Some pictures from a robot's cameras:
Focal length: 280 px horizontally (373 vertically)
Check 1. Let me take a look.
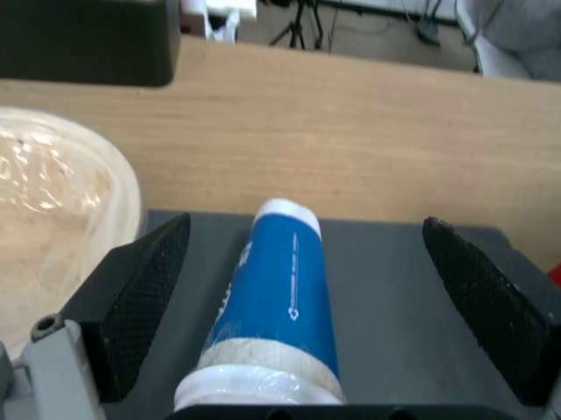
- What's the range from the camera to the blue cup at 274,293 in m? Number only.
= 0.145
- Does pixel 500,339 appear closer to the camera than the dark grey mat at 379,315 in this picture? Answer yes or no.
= yes
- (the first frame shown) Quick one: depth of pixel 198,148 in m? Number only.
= 0.295
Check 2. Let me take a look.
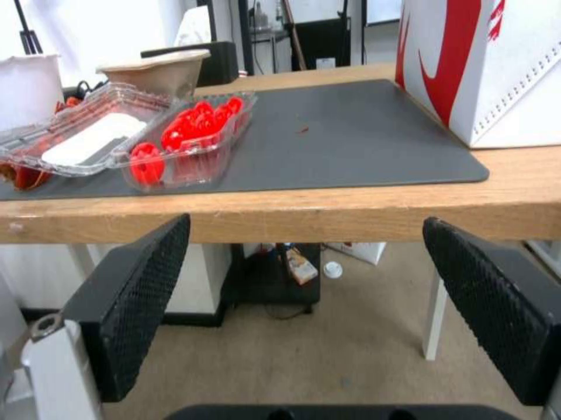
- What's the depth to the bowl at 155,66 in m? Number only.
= 0.473
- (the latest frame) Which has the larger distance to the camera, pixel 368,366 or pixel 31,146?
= pixel 368,366
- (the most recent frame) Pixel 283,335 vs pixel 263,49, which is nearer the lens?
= pixel 283,335
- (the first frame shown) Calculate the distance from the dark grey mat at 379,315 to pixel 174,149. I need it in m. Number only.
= 0.229
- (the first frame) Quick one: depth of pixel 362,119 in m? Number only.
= 0.356
